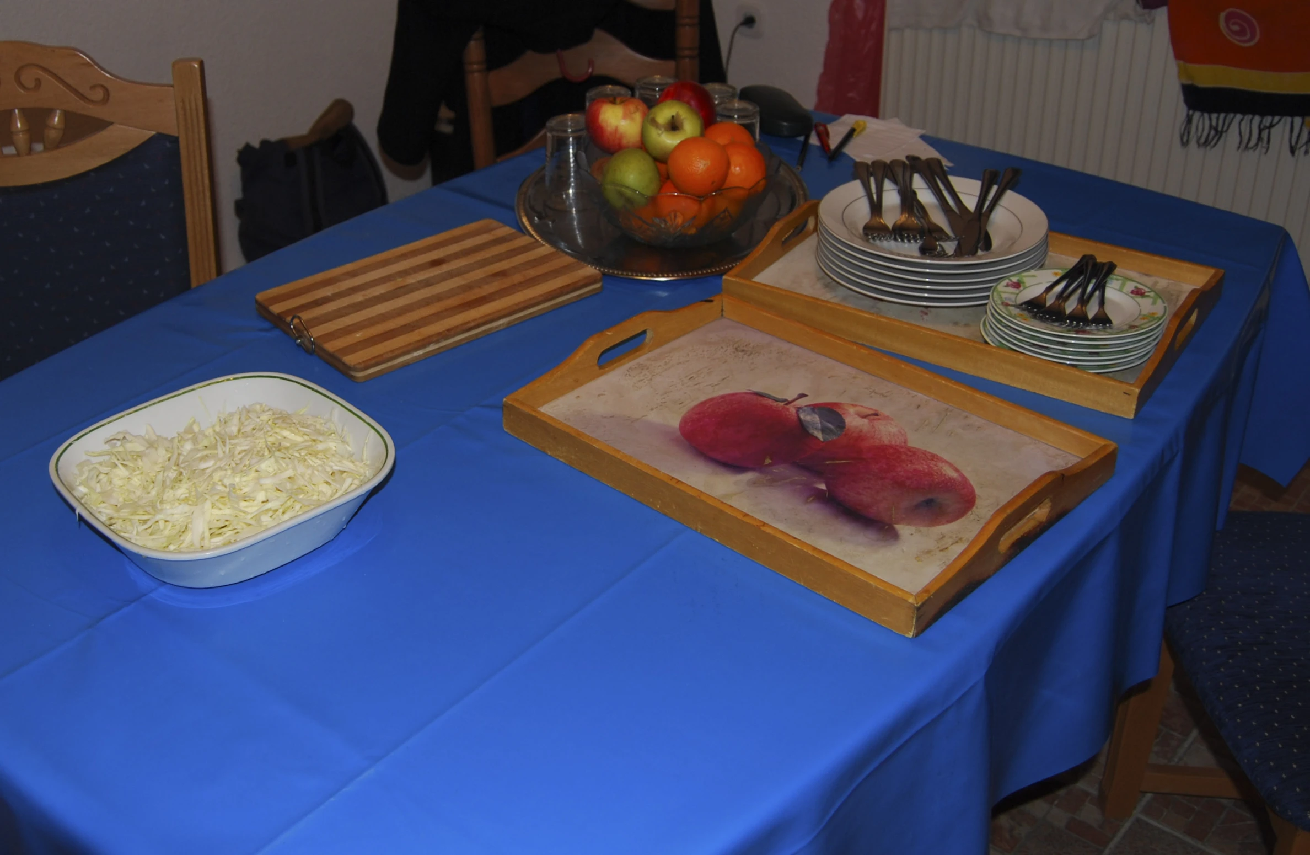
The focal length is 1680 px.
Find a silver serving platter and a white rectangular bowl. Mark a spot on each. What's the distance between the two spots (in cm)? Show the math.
Silver serving platter: pixel (642, 256), depth ≈ 169.7 cm
White rectangular bowl: pixel (207, 412), depth ≈ 139.2 cm
Offset in the image plane ≈ 39.3 cm
Depth offset = 169.7 - 139.2 = 30.5 cm
Total distance = √(offset in the image plane² + depth offset²) = √(39.3² + 30.5²) = 49.7 cm
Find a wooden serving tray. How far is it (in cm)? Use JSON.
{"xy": [793, 496], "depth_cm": 131.4}
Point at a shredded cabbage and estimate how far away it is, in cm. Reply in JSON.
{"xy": [218, 477], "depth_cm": 128.2}
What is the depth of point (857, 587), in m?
1.221
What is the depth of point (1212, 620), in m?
1.604
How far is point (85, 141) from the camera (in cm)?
176.6
